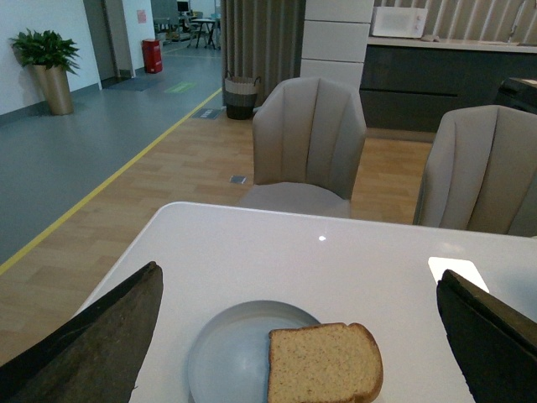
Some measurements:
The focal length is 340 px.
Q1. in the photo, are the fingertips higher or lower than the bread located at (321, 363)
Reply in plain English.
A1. The fingertips are higher in the photo.

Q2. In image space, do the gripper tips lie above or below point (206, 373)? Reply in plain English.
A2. The gripper tips appear above point (206, 373) in the frame.

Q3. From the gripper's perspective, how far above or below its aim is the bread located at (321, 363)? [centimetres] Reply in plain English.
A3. Move 31 centimetres down.

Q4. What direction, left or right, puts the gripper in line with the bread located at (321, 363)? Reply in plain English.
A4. Looks like right.

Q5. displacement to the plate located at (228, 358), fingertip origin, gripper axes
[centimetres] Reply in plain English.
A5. Travel 6 centimetres to the left, 34 centimetres down and 22 centimetres forward.

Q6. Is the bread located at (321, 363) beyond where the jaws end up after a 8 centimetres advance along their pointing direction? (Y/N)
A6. Y

